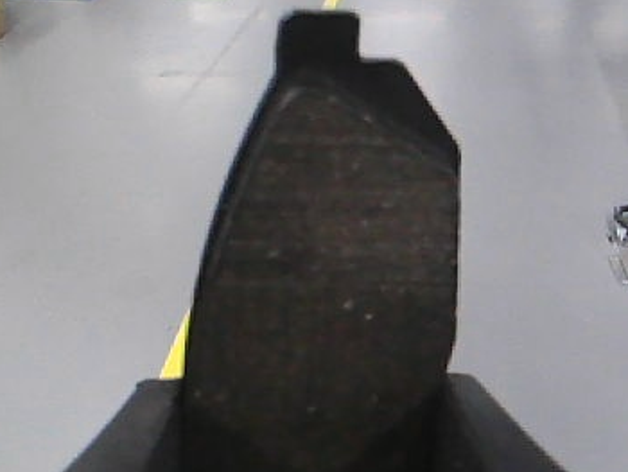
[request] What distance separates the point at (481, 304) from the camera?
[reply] About 1.93 m
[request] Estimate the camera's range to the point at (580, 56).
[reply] About 3.22 m
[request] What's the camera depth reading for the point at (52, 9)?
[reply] About 3.79 m
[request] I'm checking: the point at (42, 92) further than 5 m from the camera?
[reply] No
